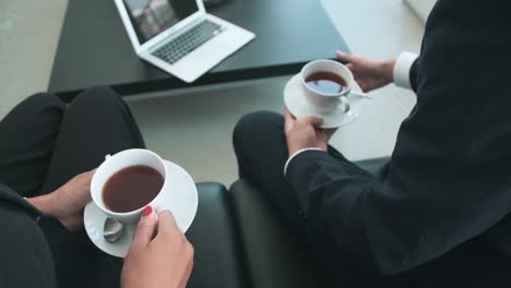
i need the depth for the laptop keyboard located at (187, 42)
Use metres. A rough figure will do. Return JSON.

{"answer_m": 2.1}

